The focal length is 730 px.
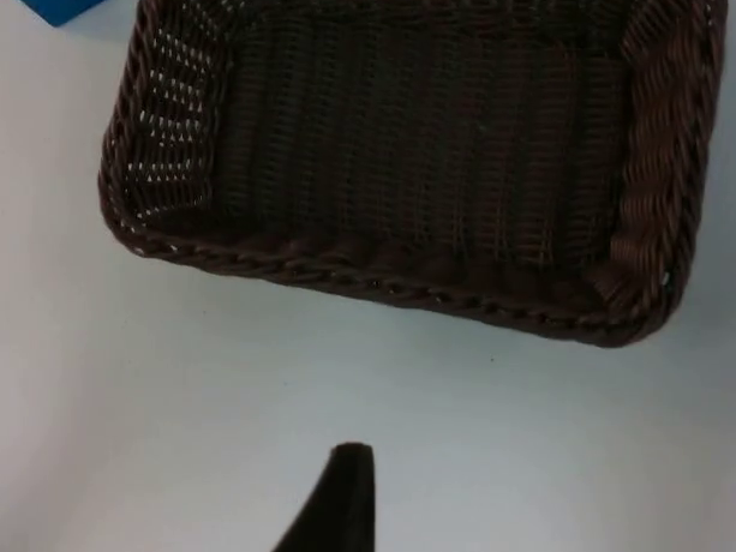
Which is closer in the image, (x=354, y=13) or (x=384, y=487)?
(x=384, y=487)

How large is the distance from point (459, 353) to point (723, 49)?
0.194 meters

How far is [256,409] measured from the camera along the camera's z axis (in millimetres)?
416

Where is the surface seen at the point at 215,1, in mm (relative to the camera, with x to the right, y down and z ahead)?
(-88, -159, 431)

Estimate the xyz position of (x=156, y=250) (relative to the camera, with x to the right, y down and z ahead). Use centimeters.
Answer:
(-10.9, -1.3, 37.9)

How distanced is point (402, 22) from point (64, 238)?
24.4 cm

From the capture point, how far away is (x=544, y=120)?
0.400 meters

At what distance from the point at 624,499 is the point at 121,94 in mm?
335

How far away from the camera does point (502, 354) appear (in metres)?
0.394

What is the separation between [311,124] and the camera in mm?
425

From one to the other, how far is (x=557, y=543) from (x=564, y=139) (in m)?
0.211

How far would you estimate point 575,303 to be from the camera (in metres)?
0.342

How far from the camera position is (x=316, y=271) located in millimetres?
360

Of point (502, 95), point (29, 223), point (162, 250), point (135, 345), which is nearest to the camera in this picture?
point (162, 250)

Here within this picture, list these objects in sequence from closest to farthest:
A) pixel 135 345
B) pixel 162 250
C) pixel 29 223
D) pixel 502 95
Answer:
pixel 162 250
pixel 502 95
pixel 135 345
pixel 29 223

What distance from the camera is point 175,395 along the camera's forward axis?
1.404 ft

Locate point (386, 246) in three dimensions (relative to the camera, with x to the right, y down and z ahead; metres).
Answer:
(0.010, -0.016, 0.401)

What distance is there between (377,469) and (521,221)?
0.156 meters

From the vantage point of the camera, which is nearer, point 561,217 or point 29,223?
point 561,217

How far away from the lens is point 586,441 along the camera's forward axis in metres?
0.377

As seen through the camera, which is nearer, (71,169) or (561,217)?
(561,217)

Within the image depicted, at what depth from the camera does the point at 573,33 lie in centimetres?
39.9

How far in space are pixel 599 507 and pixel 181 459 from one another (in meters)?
0.230
